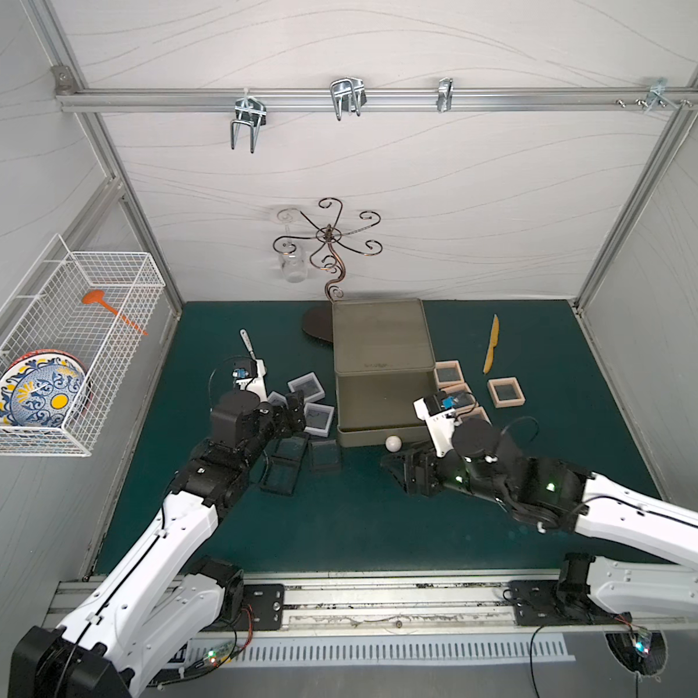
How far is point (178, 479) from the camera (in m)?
0.562
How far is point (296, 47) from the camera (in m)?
0.779
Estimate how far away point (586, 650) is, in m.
0.713
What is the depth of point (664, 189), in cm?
94.9
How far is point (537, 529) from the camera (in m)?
0.513
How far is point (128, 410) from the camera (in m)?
1.023
